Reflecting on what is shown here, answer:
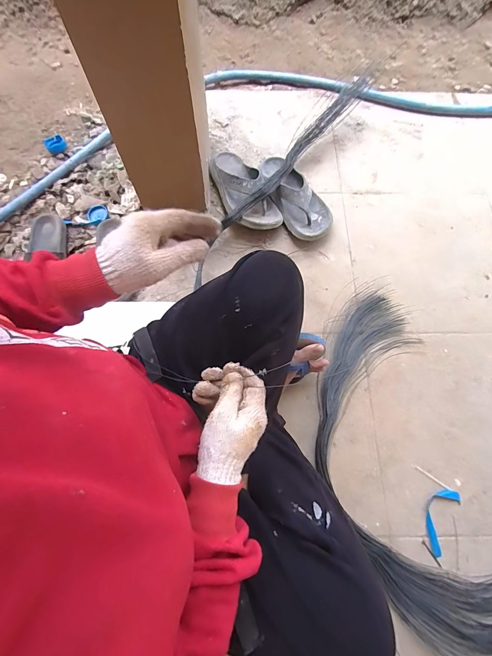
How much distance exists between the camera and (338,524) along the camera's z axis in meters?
0.417

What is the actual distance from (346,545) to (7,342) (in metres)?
0.441

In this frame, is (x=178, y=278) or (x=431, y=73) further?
(x=431, y=73)

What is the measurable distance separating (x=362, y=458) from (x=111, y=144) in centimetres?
108.1

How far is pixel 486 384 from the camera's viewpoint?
0.654 m

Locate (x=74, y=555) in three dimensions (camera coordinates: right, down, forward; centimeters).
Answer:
(-9.7, 12.8, 17.3)

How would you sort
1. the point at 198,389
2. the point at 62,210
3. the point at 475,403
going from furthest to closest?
the point at 62,210 → the point at 475,403 → the point at 198,389

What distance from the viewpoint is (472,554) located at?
1.784 feet

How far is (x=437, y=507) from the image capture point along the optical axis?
576 mm

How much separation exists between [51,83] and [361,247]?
1143 millimetres

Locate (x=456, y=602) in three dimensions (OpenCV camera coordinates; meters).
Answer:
(0.351, 0.456, 0.511)

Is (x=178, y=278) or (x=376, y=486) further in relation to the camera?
(x=178, y=278)

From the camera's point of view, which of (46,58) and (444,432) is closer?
(444,432)

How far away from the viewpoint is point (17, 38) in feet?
3.557

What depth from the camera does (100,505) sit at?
0.197 meters

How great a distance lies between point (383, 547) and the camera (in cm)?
54.4

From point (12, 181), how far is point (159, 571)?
1.102m

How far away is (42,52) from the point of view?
41.50 inches

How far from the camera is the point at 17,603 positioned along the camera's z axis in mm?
142

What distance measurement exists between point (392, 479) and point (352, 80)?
1.071 meters

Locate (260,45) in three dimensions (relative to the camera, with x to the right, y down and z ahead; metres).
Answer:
(0.049, -0.956, 1.041)

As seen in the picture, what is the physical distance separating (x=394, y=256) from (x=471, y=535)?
588 millimetres

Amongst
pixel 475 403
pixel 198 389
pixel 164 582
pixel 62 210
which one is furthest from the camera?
pixel 62 210
